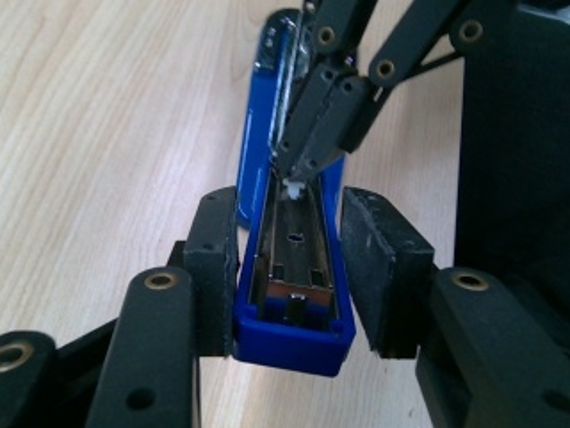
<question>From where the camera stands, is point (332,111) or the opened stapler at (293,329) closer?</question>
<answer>The opened stapler at (293,329).</answer>
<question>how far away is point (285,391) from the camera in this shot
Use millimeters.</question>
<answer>~162 mm.</answer>
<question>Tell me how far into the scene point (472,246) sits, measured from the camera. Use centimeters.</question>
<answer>~31.0 cm.</answer>
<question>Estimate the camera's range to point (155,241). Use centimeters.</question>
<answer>~18.1 cm.</answer>
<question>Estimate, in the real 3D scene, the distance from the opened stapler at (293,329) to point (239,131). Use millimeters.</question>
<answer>~152 mm.</answer>
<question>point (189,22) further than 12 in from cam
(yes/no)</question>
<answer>No.</answer>
